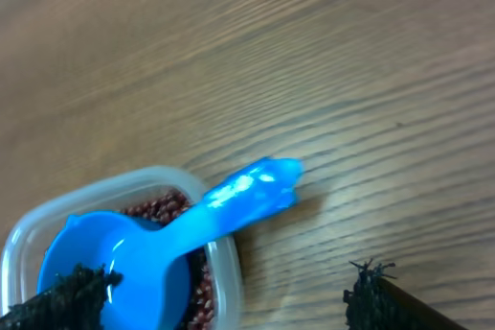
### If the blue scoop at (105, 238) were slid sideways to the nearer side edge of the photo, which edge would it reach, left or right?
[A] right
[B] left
B

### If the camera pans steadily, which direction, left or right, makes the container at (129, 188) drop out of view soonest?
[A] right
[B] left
A

